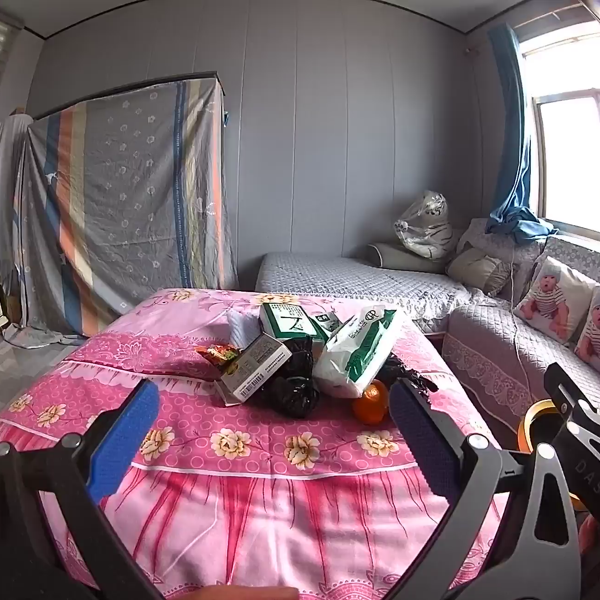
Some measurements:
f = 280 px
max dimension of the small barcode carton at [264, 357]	10.9cm
